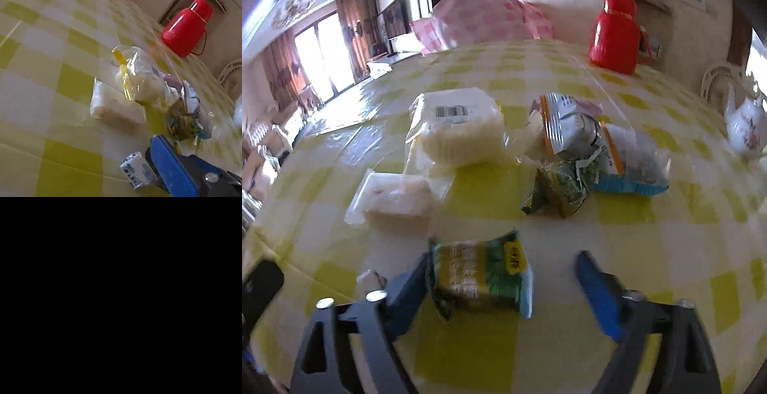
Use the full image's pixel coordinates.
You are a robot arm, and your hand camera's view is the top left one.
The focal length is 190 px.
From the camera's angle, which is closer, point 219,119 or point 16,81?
point 16,81

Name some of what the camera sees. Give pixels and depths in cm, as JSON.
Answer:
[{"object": "small white packet", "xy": [137, 169], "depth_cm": 16.7}]

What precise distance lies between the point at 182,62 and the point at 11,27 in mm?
581

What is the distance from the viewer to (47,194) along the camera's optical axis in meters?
0.116

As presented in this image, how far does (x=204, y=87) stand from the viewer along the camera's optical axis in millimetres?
644

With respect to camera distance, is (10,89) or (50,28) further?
(50,28)

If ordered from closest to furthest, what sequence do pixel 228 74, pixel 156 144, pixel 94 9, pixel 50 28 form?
1. pixel 156 144
2. pixel 50 28
3. pixel 94 9
4. pixel 228 74

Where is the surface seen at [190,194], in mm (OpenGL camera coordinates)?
(34, -43, -75)

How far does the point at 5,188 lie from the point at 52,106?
90 millimetres

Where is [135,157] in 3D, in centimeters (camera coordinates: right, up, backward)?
(1.5, -5.4, -17.1)

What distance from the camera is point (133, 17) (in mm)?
674

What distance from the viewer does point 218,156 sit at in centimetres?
35.9

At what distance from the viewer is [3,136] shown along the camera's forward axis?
4.72 inches

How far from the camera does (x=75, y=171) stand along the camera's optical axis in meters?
0.143

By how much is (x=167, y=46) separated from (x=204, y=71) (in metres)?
0.309

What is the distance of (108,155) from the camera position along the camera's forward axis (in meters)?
0.178

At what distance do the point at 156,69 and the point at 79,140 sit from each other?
152mm

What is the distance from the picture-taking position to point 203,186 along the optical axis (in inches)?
2.93
